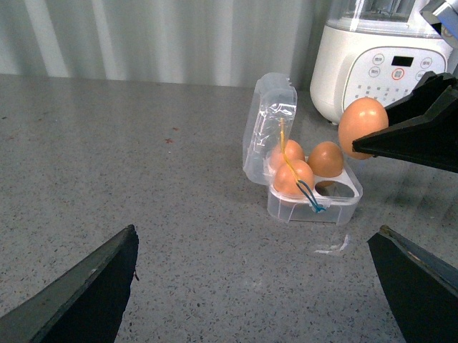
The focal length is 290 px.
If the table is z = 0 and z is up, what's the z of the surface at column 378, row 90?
8.9 cm
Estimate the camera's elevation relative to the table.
20.5 cm
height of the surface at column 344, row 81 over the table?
9.7 cm
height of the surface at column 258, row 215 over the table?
0.0 cm
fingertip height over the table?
13.4 cm
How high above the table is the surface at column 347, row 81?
9.9 cm
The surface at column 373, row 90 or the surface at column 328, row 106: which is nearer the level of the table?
The surface at column 328, row 106
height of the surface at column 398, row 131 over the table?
12.4 cm
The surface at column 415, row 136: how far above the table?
12.3 cm
